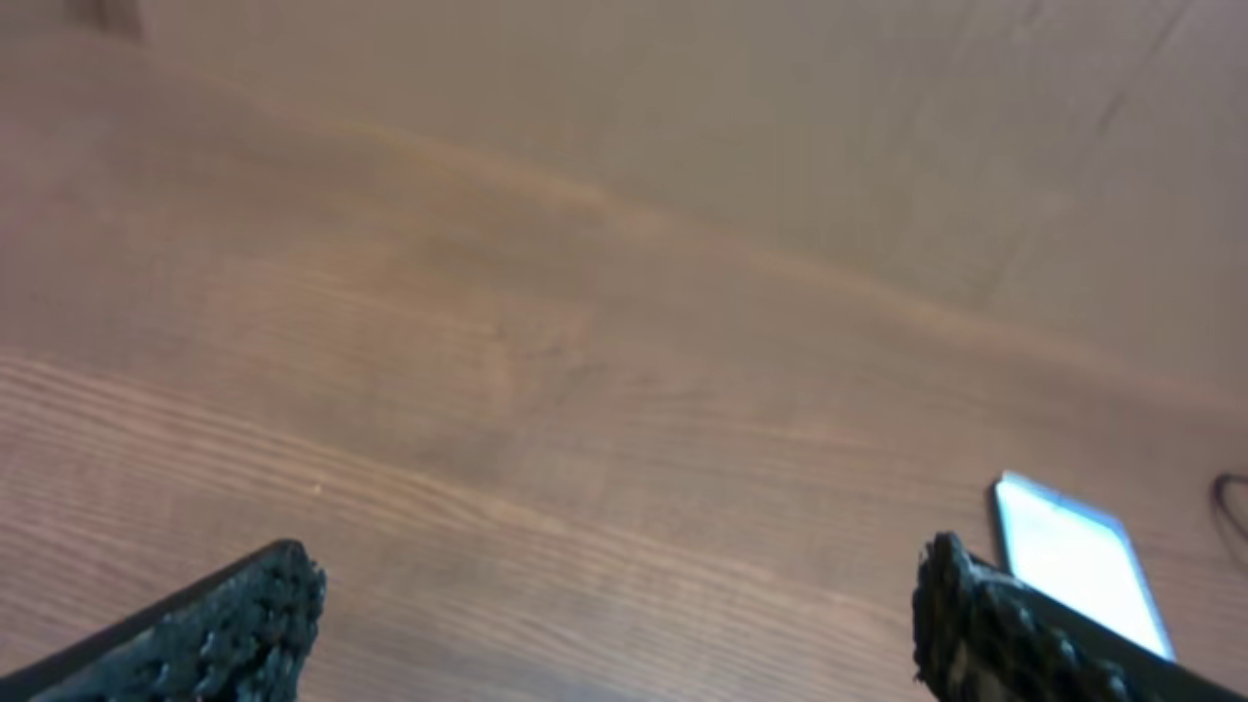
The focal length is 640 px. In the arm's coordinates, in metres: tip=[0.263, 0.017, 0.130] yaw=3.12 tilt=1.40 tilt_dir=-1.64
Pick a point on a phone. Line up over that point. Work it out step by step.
Phone: at (1067, 548)
Spot straight below the gripper: below the image
Error right in the image ≈ 0.279 m
Error up in the image ≈ 0.148 m
Image right, in the arm's axes = (cos(yaw), sin(yaw)) = (cos(3.12), sin(3.12)) = (-1.000, 0.022)
Image up, in the arm's axes = (-sin(yaw), cos(yaw)) = (-0.022, -1.000)
Move = error right * image right + error up * image up = 0.279 * (-1.000, 0.022) + 0.148 * (-0.022, -1.000) = (-0.282, -0.142) m
New position = tip + move = (0.263, 0.017) + (-0.282, -0.142) = (-0.019, -0.125) m
Distance to move = sqrt((-0.282)^2 + (-0.142)^2) = 0.316 m
Lined up before moving (within 0.02 m)? 0.316 >= 0.02, so no
